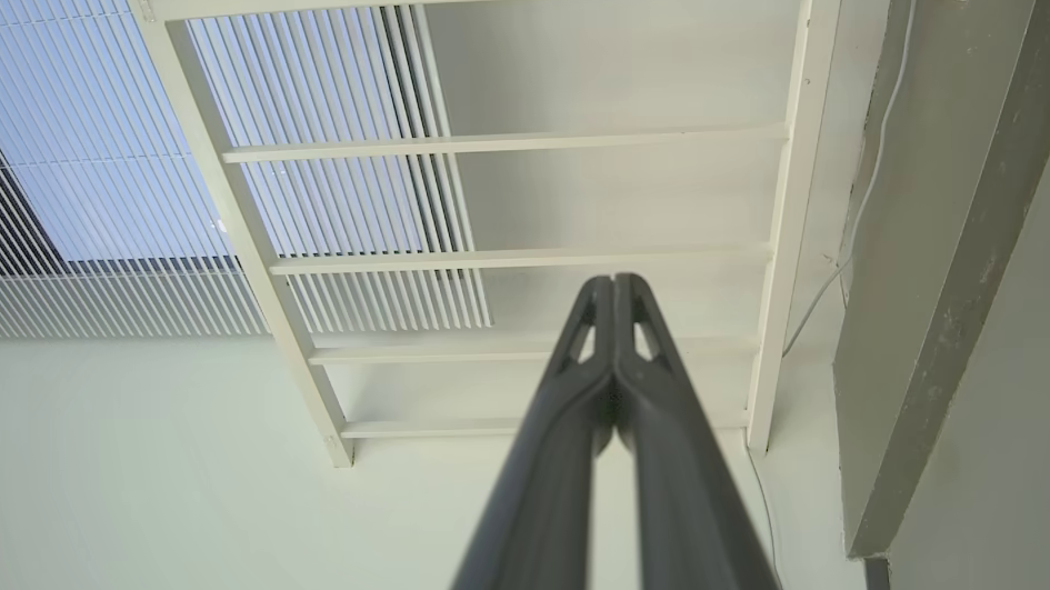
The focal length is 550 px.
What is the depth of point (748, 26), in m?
0.912
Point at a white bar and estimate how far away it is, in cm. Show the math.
Position in the image: (495, 142)
Edge pixels: (222, 155), (786, 130)
Span in the image = sqrt((786 - 222)^2 + (155 - 130)^2) = 565 px
Physical span: about 82.7 cm
Distance = focal length * physical span / span in the image = 550 * 82.7 / 565 = 80.5 cm
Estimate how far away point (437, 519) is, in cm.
110.9
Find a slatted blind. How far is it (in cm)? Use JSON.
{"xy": [56, 231], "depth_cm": 118.1}
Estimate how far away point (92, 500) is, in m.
1.160
